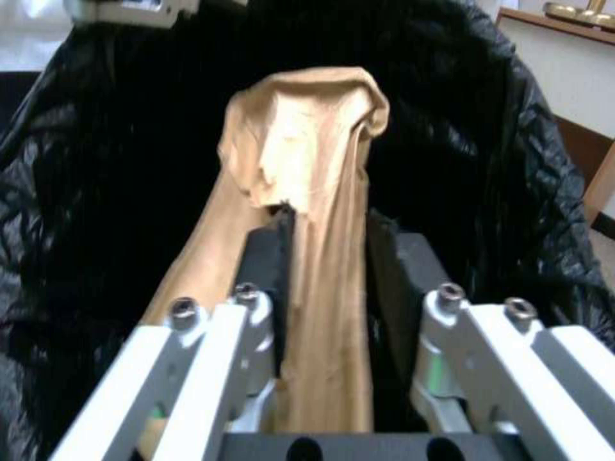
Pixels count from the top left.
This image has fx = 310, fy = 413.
(1) depth from camera for the point at (572, 62)
Use mm.
Solution: 795 millimeters.
(2) Please tell me the depth of the point at (592, 68) as seen from the camera. Use mm.
Solution: 766 millimeters.
(3) Depth estimate for the point at (592, 70), please. Use mm.
Solution: 767 millimeters.
(4) Please compute the straight-line distance between the point at (592, 70) and the point at (572, 62). Use mm.
Solution: 47 millimeters.
